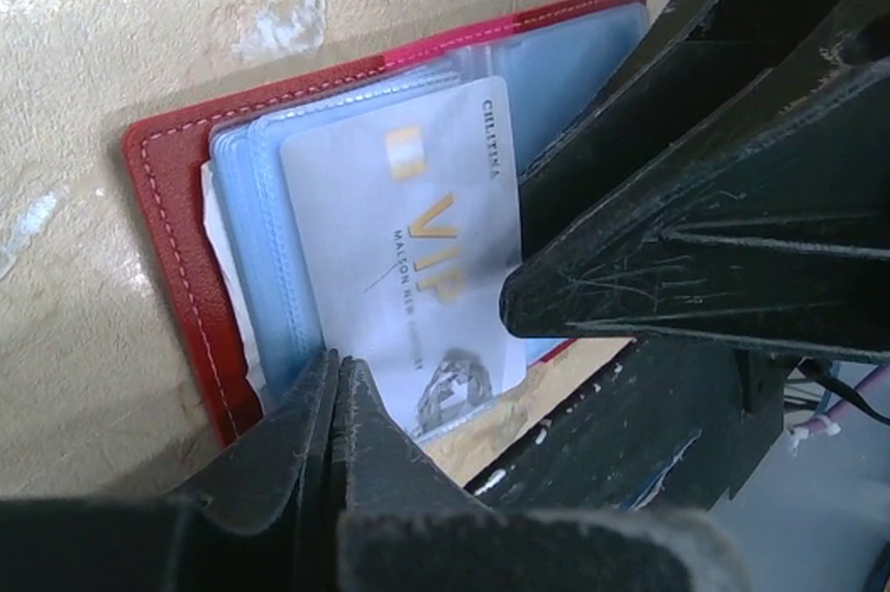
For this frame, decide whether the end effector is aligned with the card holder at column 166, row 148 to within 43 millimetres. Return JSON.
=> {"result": false}
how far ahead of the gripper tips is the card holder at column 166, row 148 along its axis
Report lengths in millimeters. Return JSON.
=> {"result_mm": 17}
